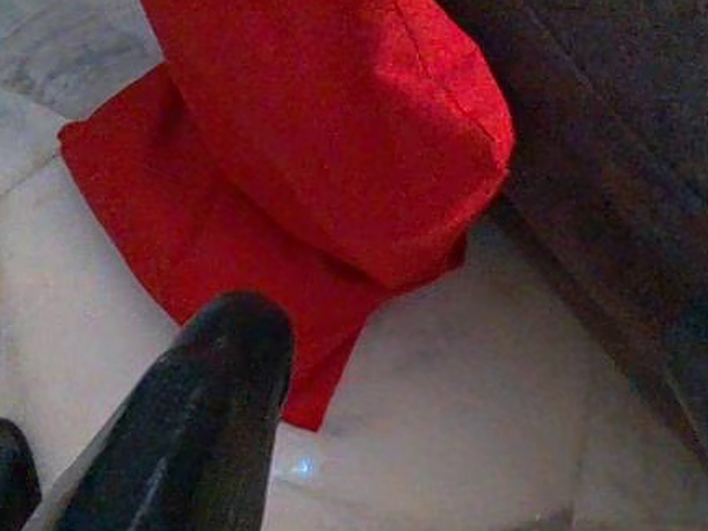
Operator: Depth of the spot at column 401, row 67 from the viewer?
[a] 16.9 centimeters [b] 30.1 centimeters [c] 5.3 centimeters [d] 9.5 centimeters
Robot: [b] 30.1 centimeters
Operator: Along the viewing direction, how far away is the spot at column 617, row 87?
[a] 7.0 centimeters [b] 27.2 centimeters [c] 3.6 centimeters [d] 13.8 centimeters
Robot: [b] 27.2 centimeters
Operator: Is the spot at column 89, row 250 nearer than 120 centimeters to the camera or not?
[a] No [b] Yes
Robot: [b] Yes
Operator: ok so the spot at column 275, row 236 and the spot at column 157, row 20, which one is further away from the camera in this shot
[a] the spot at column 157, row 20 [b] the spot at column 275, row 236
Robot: [b] the spot at column 275, row 236
